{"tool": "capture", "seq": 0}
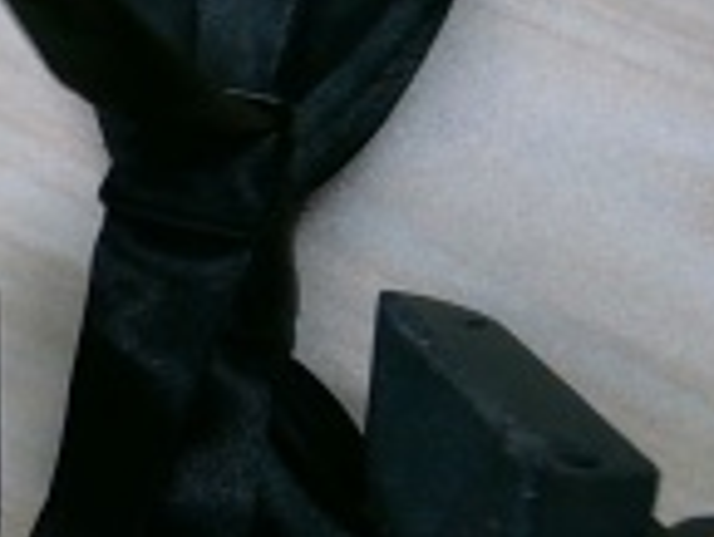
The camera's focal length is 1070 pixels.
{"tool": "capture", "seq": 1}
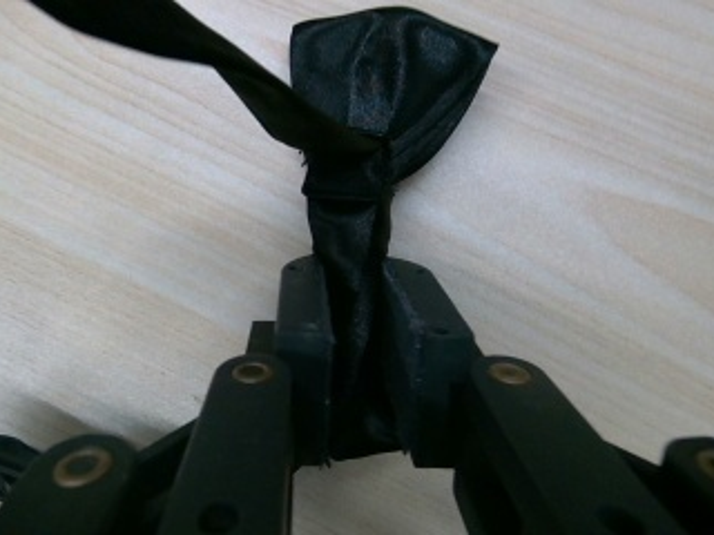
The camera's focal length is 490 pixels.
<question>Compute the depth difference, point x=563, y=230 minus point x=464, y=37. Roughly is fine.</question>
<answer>Roughly 3 centimetres farther from the camera.</answer>
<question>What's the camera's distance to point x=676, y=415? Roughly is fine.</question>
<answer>Point x=676, y=415 sits about 12 centimetres away.</answer>
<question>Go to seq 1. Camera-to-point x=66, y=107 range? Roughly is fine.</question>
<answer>Depth: 12 centimetres.</answer>
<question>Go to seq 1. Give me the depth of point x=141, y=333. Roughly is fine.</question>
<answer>That's 11 centimetres.</answer>
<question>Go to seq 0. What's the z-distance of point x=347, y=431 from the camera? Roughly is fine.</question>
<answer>Around 10 centimetres.</answer>
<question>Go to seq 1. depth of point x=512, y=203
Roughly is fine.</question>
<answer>The camera is 12 centimetres from point x=512, y=203.</answer>
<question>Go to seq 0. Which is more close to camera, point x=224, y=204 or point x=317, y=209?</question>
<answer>Point x=224, y=204 is nearer the lens.</answer>
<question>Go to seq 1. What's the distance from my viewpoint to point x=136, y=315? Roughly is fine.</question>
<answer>Close to 11 centimetres.</answer>
